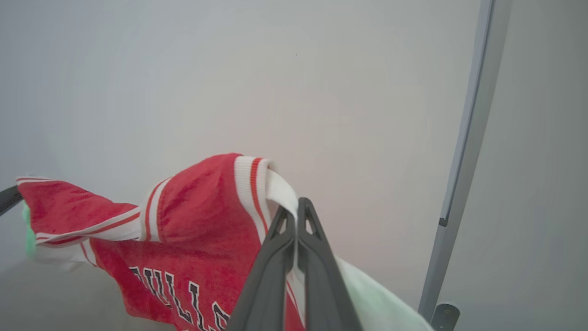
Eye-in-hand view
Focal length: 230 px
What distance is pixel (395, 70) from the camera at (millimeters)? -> 294
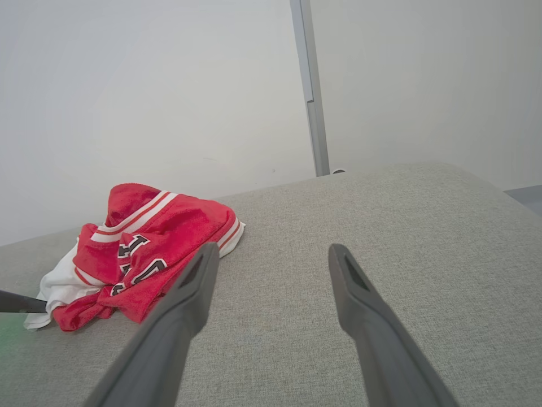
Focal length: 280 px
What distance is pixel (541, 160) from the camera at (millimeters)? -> 734
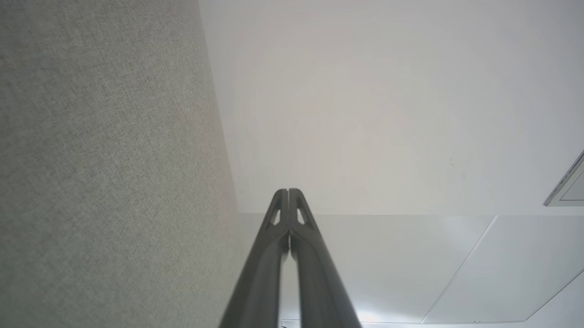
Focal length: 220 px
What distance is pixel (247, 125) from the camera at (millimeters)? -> 633
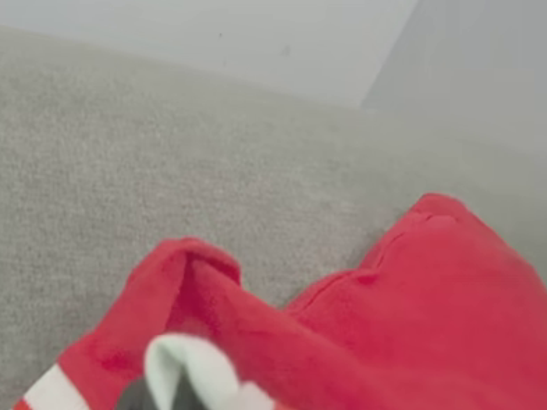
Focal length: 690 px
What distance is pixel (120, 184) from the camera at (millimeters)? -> 245
